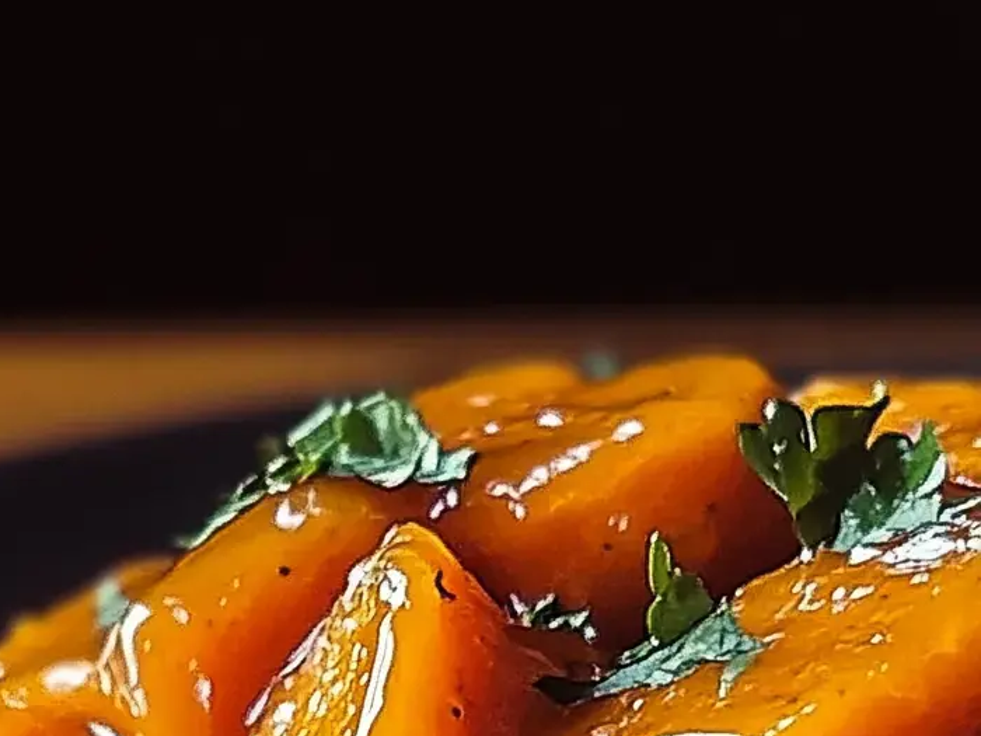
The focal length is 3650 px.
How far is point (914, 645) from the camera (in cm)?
23.1
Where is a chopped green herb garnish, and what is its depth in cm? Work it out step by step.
Position in the image: (348, 453)
Edge pixels: (188, 543), (468, 449)
Apparent size = √((468 − 188)² + (543 − 449)²) = 295 px
Physical size ≈ 2.1 cm
Depth = focal length × physical size ÷ apparent size = 3650 × 2.1 ÷ 295 = 26.0 cm
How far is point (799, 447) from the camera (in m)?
0.247
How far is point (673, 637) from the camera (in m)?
0.244
